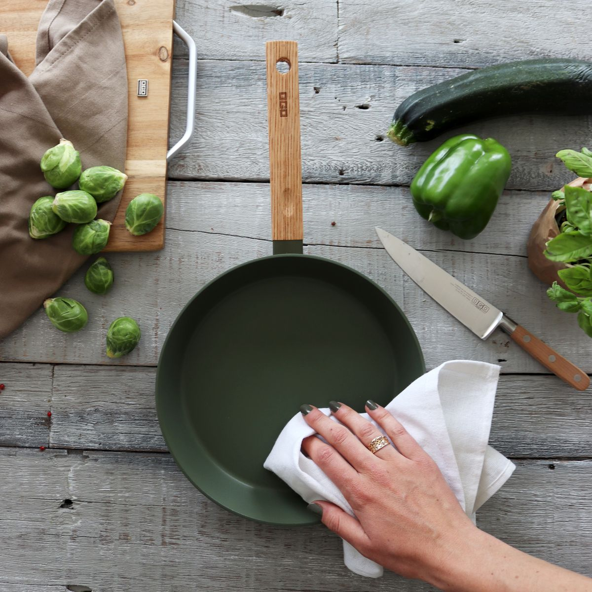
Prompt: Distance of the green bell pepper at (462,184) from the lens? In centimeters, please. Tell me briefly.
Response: Measured from the camera, the green bell pepper at (462,184) is 62.7 cm away.

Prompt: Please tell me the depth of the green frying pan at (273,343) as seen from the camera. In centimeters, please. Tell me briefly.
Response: The range from the camera to the green frying pan at (273,343) is 65.9 cm.

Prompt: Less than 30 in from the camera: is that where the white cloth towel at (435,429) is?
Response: yep

